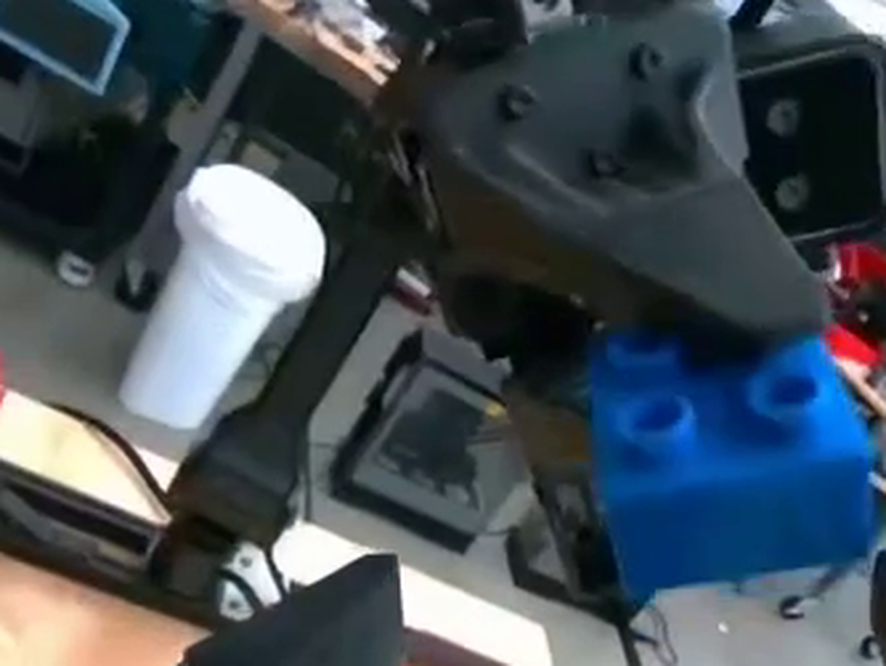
(1) If I'm looking through this camera, how far away is the studded block?
Solution: The camera is 10.5 cm from the studded block.
(2) Would you say the studded block is wider than 6 cm?
Solution: No.
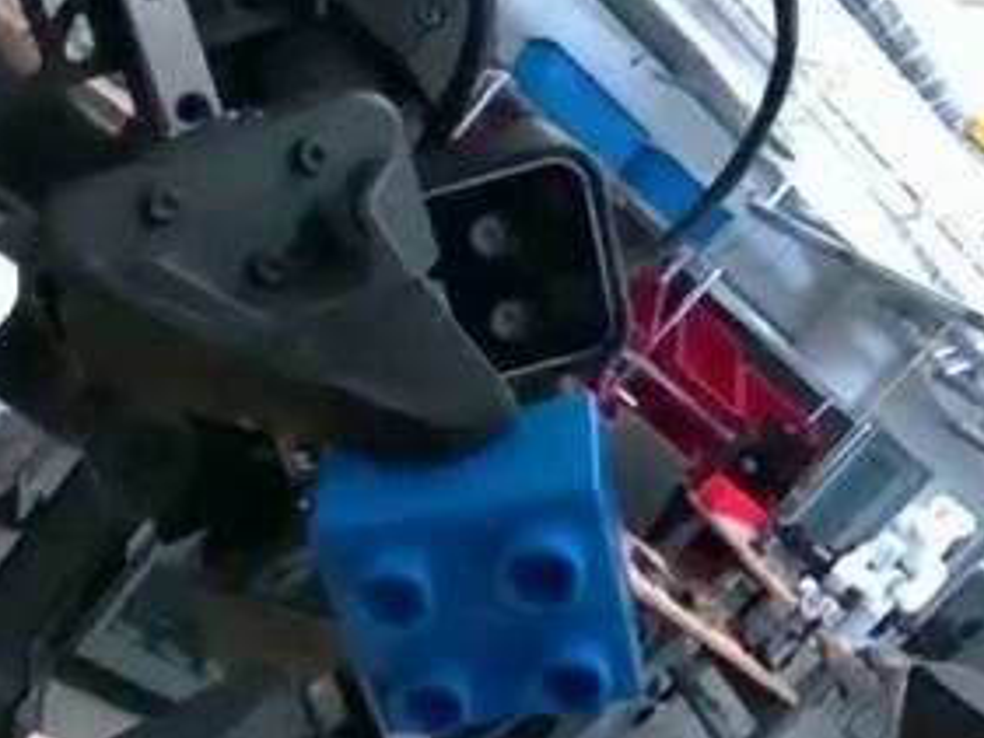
(3) If I'm looking through this camera, how far away is the block?
Solution: The camera is 12.5 cm from the block.
(4) Would you say the block is wider than 1 cm?
Solution: Yes.
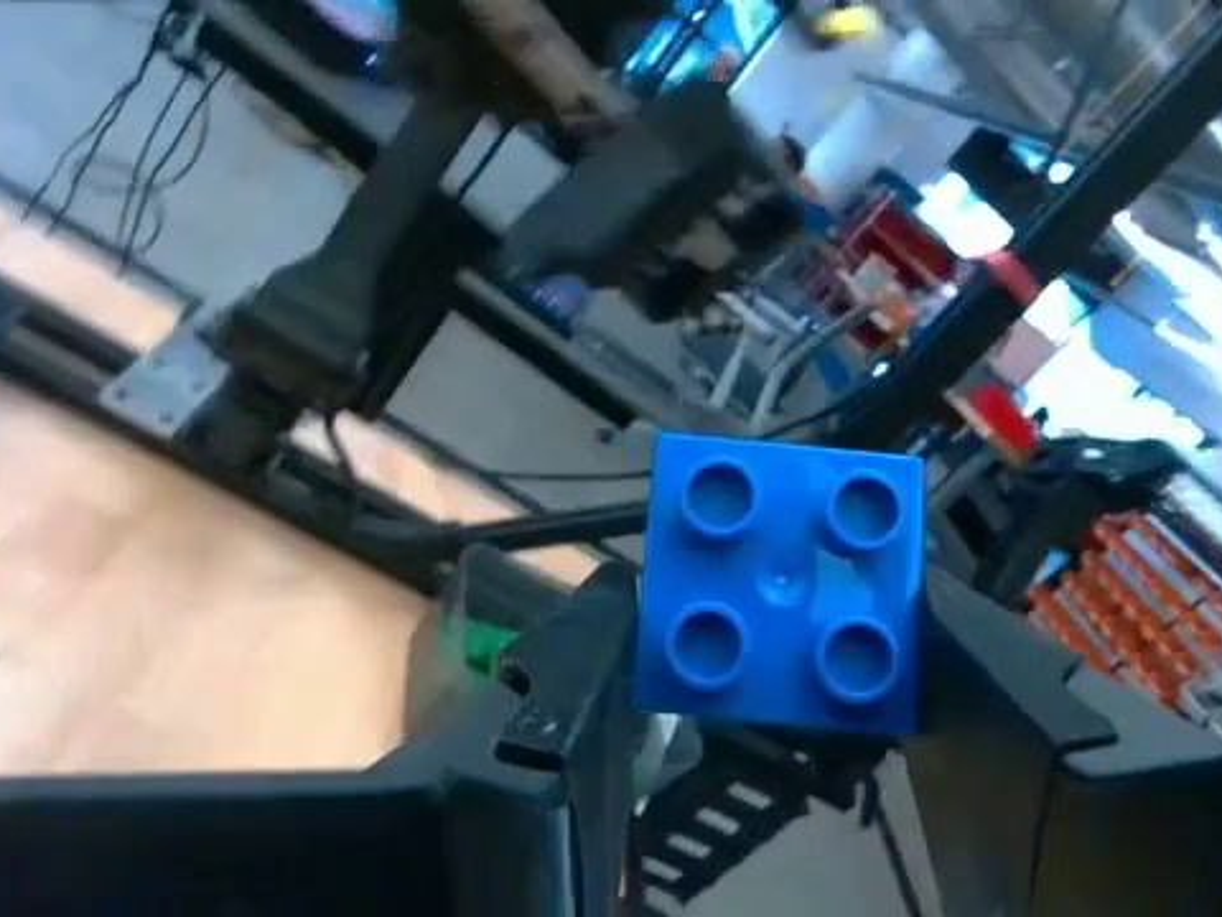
(5) If I'm looking through this camera, how far away is the blue block?
Solution: The camera is 9.2 cm from the blue block.
(6) Would you say the blue block is wider than 1.4 cm?
Solution: Yes.
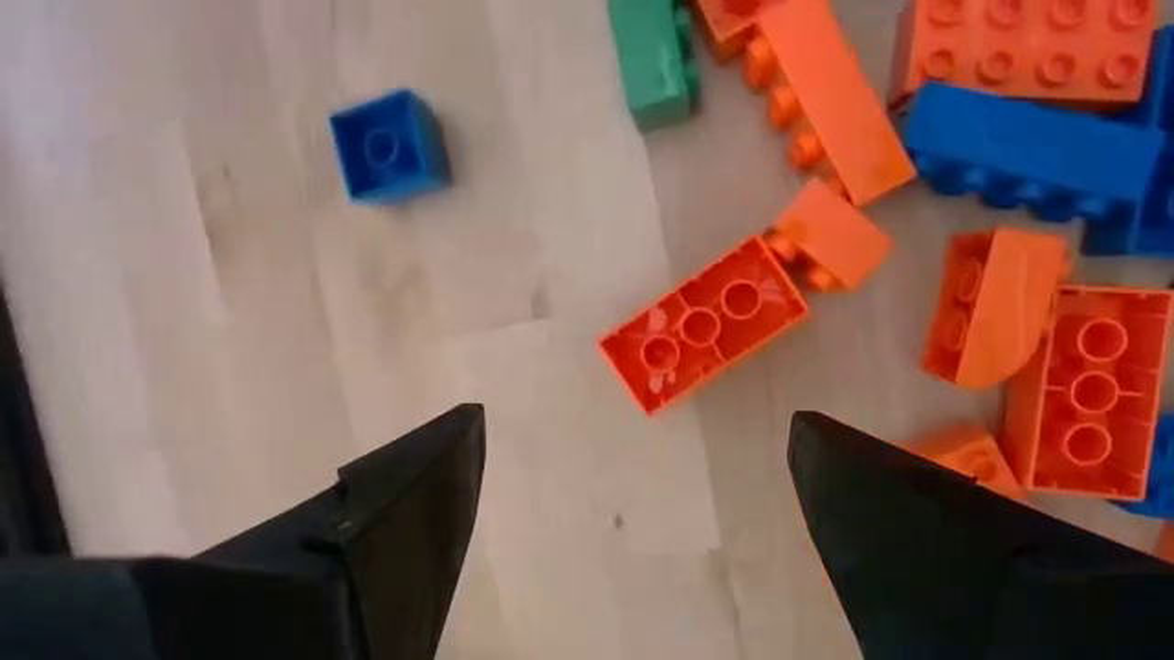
(7) If I'm looking through this camera, how far away is the lone orange block at pixel (701, 340)?
Solution: The camera is 19.7 cm from the lone orange block at pixel (701, 340).
(8) Would you say the little blue block at pixel (387, 147) is wider than 6.4 cm?
Solution: No.
